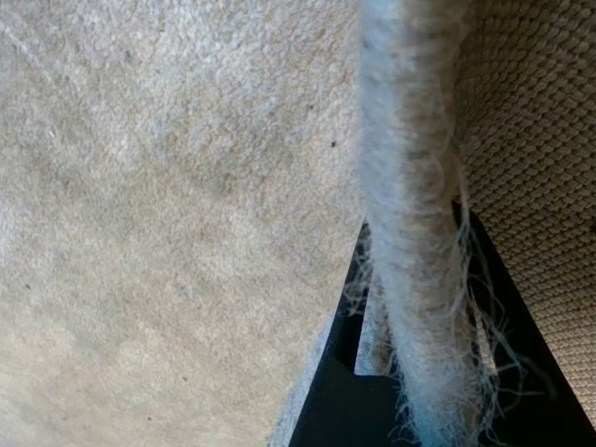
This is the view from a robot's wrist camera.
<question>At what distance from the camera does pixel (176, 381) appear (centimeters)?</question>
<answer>42.1 centimeters</answer>
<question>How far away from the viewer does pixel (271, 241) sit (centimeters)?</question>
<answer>27.0 centimeters</answer>
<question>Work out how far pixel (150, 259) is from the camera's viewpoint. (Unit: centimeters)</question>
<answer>32.2 centimeters</answer>
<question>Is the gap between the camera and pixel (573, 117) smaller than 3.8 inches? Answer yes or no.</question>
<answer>no</answer>
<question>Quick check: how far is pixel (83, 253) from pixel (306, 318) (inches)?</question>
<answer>5.7 inches</answer>
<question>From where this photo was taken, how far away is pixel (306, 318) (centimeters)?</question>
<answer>30.2 centimeters</answer>
